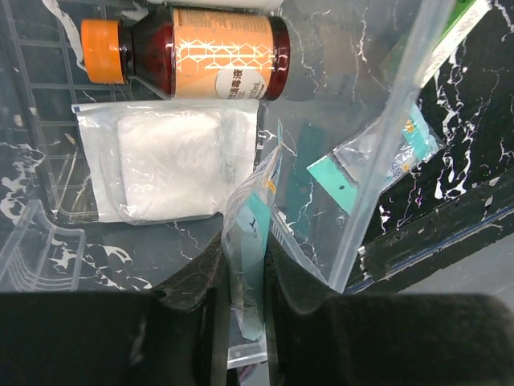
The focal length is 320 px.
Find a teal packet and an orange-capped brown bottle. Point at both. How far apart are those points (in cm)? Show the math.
Teal packet: pixel (246, 219), depth ≈ 10.0 cm
Orange-capped brown bottle: pixel (185, 52), depth ≈ 14.5 cm
Gap across the image ≈ 7.9 cm
Depth gap = 14.5 - 10.0 = 4.5 cm
Distance = √(gap across the image² + depth gap²) = √(7.9² + 4.5²) = 9.1 cm
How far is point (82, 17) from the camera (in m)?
0.16
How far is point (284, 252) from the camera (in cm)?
11.0
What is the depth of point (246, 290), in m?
0.11
